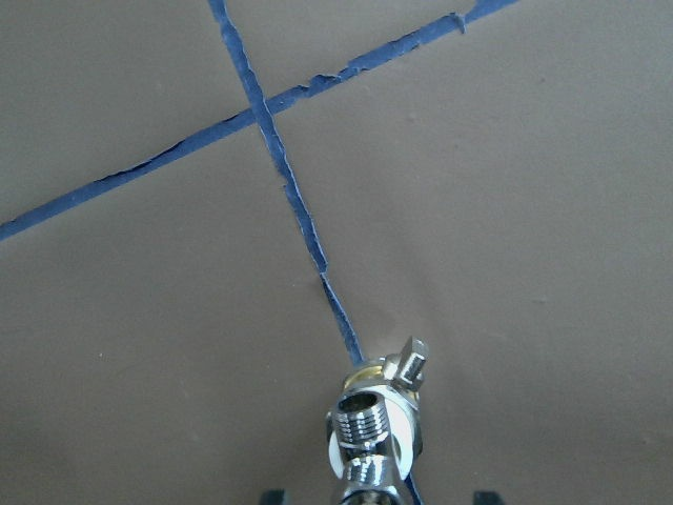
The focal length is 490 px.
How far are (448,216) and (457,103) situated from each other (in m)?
0.064

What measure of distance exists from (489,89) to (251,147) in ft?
0.467

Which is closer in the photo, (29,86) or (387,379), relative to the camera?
(387,379)

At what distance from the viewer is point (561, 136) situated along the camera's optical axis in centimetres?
26.9

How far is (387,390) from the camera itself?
0.676 feet

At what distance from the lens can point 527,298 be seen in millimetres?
272

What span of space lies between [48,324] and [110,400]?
0.065 metres

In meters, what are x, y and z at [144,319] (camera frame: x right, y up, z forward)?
(-0.122, -0.043, 0.306)

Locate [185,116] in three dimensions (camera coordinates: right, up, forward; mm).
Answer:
(-94, 84, 302)

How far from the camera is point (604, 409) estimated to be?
267 millimetres

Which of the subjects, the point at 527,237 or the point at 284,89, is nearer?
the point at 527,237

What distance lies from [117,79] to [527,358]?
0.301 m

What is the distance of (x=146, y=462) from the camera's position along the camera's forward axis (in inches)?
12.07

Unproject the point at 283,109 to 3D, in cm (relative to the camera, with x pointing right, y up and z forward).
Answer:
(-3.3, 8.5, 29.3)

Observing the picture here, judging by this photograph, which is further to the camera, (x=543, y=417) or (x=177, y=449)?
(x=177, y=449)

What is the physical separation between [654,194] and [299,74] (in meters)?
0.210

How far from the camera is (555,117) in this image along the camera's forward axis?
0.270 m

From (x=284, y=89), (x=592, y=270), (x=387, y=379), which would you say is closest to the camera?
(x=387, y=379)

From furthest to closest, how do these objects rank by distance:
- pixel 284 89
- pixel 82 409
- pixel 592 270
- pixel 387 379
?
pixel 82 409, pixel 284 89, pixel 592 270, pixel 387 379

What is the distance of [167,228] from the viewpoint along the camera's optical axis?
0.304 meters

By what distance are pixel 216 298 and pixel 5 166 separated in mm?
169

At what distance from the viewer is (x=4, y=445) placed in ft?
1.055

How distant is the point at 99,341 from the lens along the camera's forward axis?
311mm
